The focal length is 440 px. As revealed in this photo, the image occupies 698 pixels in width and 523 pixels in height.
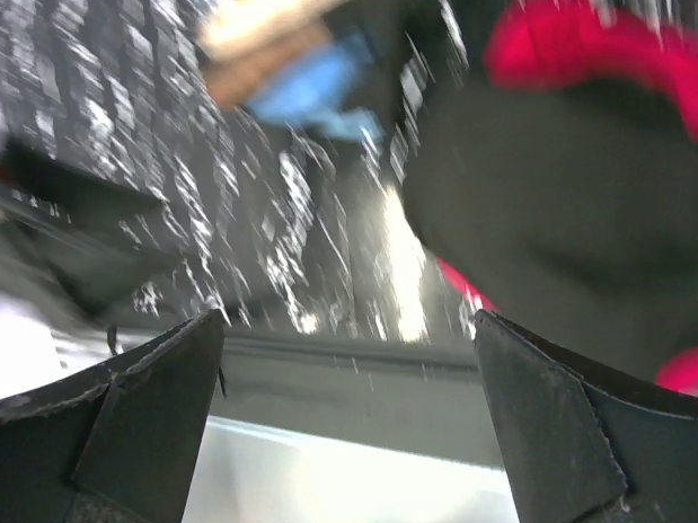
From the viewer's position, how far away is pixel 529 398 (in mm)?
103

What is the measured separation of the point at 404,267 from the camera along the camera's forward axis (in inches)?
18.38

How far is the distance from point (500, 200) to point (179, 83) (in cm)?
41.5

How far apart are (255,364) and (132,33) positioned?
0.449m

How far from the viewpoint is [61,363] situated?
829mm

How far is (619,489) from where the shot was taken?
0.227ft

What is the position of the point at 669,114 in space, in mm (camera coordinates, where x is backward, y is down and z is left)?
(-273, -92, -200)

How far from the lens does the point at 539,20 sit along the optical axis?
34.8 centimetres

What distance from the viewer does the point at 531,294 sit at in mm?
323

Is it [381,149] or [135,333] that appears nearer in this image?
[381,149]

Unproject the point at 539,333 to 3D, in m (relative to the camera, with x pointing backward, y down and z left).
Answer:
(-0.327, 0.053, -0.142)

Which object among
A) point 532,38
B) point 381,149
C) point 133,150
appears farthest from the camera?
point 133,150

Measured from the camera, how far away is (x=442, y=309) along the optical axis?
461 millimetres

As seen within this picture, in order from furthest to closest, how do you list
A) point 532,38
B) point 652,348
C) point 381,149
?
point 381,149, point 532,38, point 652,348

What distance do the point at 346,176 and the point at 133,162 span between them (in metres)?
0.324

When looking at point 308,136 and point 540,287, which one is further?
point 308,136

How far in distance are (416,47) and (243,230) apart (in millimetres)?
289

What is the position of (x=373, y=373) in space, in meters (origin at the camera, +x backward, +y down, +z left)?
(-0.520, 0.132, -0.029)

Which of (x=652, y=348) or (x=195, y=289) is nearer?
(x=652, y=348)

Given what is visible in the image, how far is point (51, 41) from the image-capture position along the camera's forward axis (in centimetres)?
60.8

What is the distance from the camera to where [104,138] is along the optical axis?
613 mm

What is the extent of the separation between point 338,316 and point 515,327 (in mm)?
405
